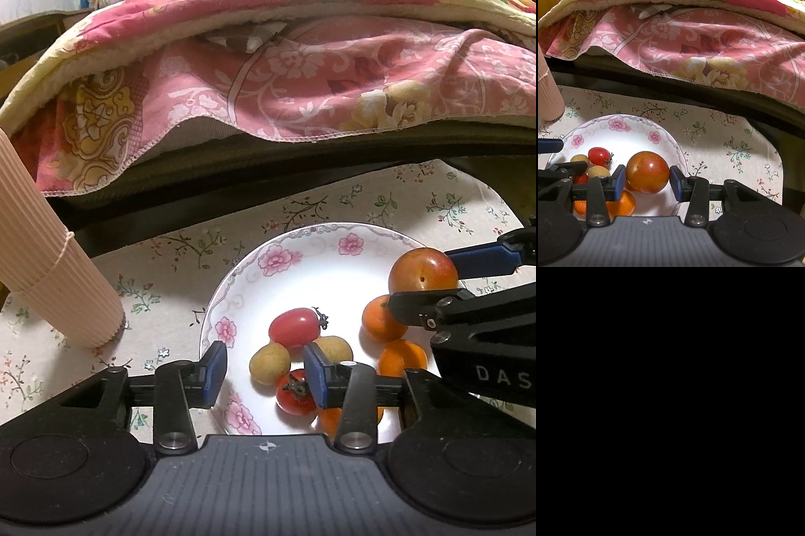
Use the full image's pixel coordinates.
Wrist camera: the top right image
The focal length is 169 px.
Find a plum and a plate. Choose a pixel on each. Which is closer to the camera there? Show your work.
Plum: pixel (647, 171), depth ≈ 13.1 cm
Plate: pixel (622, 120), depth ≈ 24.0 cm
Depths: 13.1 < 24.0
Closer: plum
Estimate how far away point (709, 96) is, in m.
0.22
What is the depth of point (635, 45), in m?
0.20
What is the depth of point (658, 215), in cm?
16.8
